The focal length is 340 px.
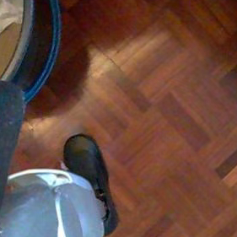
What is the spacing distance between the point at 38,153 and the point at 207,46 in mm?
395

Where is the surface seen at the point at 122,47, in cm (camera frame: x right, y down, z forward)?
(0.8, -13.8, 66.4)

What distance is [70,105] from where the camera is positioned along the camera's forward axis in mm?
671

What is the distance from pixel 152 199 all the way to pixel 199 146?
14.3cm

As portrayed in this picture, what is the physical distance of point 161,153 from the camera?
67.8 cm

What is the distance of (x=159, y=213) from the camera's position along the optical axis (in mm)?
681

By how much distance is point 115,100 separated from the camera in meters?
0.671

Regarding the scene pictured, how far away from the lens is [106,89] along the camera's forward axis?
0.669 m

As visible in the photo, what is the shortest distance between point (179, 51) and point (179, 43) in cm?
1.5

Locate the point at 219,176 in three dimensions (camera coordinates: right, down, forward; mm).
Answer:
(205, 119, 679)

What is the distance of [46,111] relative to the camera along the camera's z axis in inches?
26.47

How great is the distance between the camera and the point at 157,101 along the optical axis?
0.671 m

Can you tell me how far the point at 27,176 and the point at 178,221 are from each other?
1.410 feet

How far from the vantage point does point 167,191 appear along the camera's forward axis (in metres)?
0.680

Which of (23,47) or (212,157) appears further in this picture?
(212,157)

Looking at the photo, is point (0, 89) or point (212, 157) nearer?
point (0, 89)

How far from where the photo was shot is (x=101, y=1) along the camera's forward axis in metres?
0.658

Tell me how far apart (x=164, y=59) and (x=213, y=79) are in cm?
10.6

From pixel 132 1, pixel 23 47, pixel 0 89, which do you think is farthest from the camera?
pixel 132 1

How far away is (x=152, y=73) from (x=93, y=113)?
14.1 centimetres

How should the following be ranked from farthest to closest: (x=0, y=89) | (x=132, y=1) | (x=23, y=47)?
1. (x=132, y=1)
2. (x=23, y=47)
3. (x=0, y=89)

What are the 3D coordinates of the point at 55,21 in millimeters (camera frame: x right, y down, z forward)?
(-90, -139, 489)

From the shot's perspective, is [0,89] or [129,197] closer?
[0,89]
